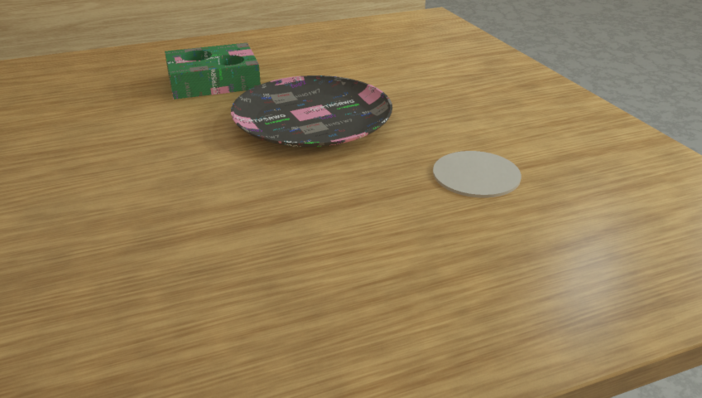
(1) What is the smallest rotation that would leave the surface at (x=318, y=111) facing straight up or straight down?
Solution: Around 0 deg.
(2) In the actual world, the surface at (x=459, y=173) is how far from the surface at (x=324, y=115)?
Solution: Around 22.8 cm.
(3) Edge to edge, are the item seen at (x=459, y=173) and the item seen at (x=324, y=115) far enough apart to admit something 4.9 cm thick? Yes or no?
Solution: Yes.
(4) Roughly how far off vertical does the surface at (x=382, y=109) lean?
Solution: Around 62 deg.
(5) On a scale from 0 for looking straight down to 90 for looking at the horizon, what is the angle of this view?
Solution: Around 57 deg.
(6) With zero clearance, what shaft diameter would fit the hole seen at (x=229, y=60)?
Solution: Around 4.3 cm.
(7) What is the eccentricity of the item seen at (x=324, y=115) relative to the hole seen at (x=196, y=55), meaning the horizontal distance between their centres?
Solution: Around 23.5 cm.
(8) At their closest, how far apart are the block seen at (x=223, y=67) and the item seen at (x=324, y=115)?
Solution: Around 2.8 cm.
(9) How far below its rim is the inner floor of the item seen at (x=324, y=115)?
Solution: Around 1.7 cm.
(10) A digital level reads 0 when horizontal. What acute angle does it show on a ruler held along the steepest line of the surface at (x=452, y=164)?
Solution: Around 0 deg.
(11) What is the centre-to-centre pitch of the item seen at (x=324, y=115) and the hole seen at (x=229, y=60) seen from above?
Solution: Around 18.0 cm.
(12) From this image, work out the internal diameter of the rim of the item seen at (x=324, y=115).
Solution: Around 21.3 cm.
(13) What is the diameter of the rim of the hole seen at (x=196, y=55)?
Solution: Around 4.8 cm.
